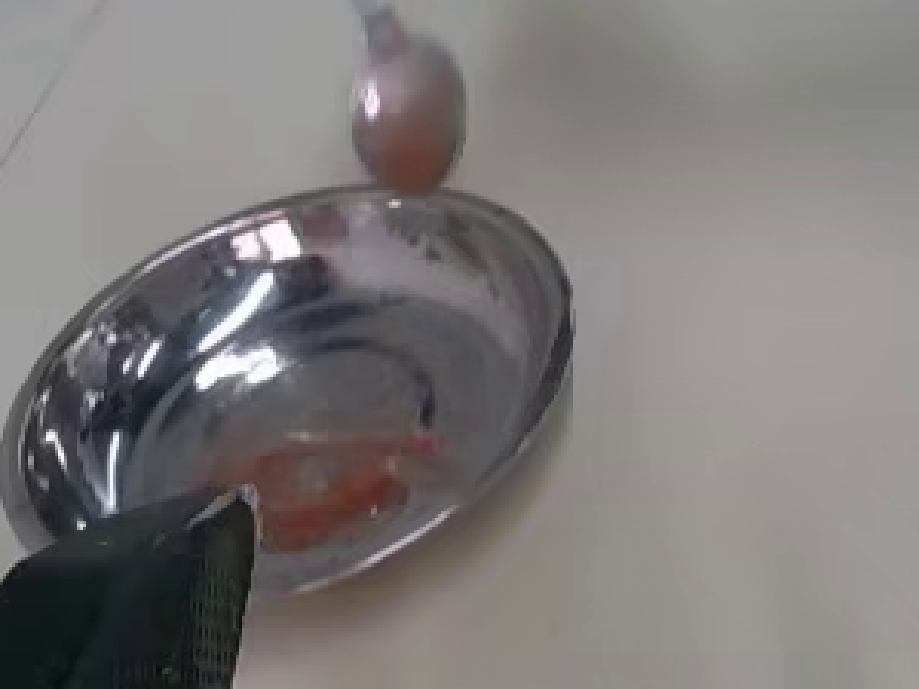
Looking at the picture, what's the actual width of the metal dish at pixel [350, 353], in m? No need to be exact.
approximately 0.14 m
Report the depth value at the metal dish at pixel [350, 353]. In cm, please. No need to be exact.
approximately 32 cm
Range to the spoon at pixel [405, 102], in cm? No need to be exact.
approximately 29 cm
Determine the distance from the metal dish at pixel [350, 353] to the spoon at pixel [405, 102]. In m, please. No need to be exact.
approximately 0.07 m
